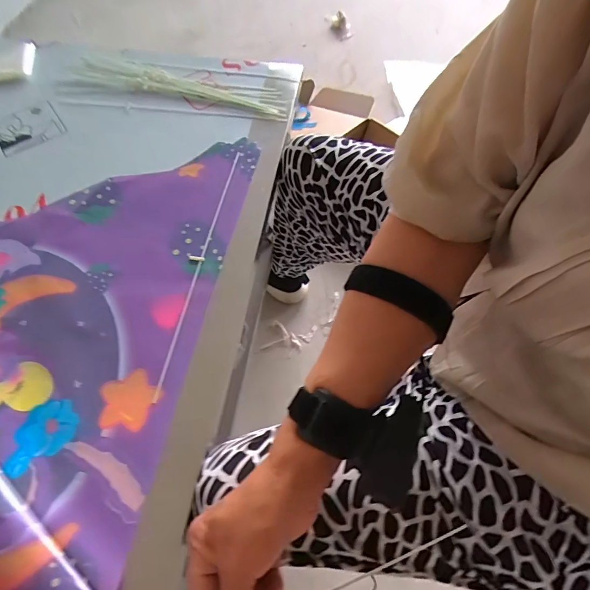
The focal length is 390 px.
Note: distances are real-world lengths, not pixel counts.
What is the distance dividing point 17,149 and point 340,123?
852mm

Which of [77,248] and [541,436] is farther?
[77,248]

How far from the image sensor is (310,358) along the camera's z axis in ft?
2.886

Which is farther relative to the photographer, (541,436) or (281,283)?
(281,283)

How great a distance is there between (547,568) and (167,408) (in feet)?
1.110

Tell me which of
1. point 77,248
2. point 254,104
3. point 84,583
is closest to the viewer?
point 84,583

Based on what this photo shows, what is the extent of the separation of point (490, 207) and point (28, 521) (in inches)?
17.21

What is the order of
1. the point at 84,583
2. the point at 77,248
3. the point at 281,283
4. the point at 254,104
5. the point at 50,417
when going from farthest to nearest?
the point at 281,283, the point at 254,104, the point at 77,248, the point at 50,417, the point at 84,583

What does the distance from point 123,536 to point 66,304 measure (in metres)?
0.251

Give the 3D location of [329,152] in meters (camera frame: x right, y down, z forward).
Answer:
(0.045, -0.187, 0.508)

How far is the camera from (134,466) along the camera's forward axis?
36.4cm

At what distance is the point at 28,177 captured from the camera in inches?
23.33

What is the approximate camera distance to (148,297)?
0.450 meters

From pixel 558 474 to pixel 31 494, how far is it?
1.408 ft

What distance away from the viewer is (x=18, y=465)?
361 millimetres

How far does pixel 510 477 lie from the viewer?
288mm

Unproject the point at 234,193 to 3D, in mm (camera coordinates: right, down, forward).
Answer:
(-83, -138, 525)

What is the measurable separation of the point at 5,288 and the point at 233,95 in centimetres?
42.9

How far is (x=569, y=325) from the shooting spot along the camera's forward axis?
0.192 metres

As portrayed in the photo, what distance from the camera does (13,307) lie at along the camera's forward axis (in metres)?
0.439

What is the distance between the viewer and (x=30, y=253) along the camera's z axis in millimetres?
474

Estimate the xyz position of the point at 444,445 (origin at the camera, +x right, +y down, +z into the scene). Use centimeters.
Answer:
(12.1, 12.2, 31.2)

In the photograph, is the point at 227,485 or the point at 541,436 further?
the point at 227,485
